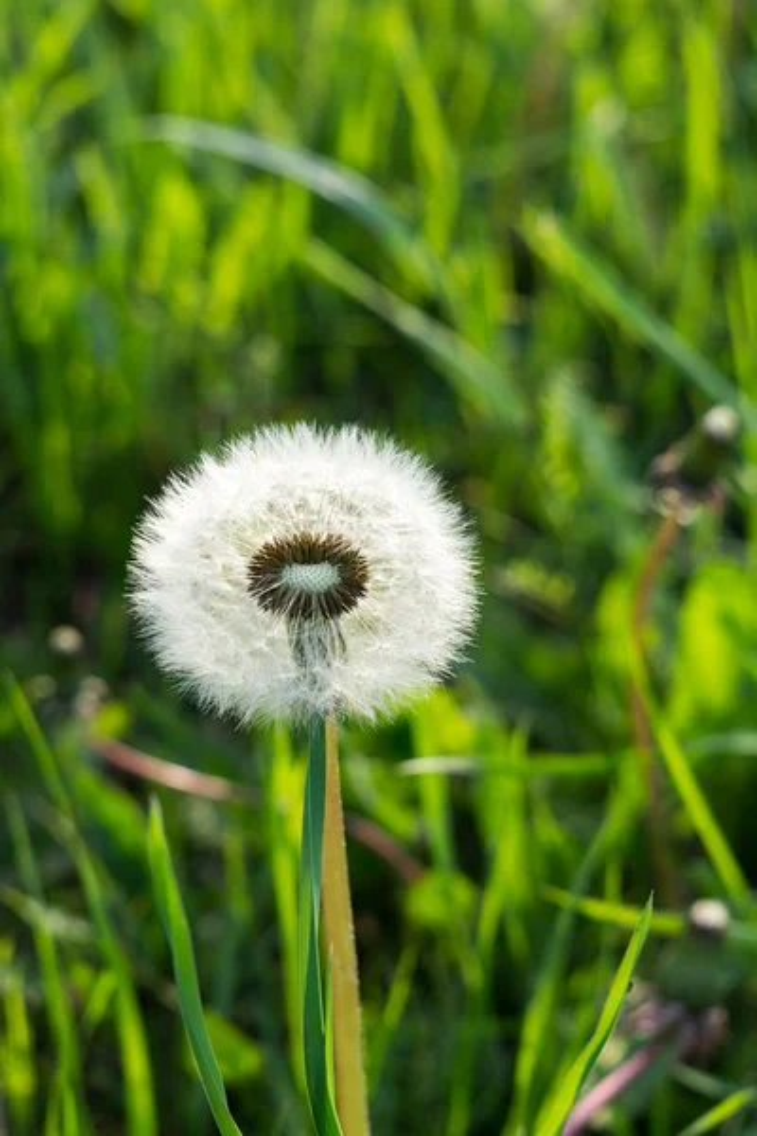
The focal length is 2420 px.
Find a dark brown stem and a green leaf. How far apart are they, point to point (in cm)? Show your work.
Dark brown stem: at (642, 718), depth ≈ 43.7 cm
Green leaf: at (695, 799), depth ≈ 41.4 cm
Offset across the image ≈ 1.4 cm
Depth offset = 43.7 − 41.4 = 2.3 cm
Distance = √(offset across the image² + depth offset²) = √(1.4² + 2.3²) = 2.7 cm
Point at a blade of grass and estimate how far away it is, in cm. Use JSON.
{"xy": [299, 173], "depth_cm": 54.7}
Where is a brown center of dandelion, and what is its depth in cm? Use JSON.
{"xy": [307, 576], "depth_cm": 29.9}
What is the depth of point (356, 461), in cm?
32.6
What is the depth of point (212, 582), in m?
0.312
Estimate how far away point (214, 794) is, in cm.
47.2
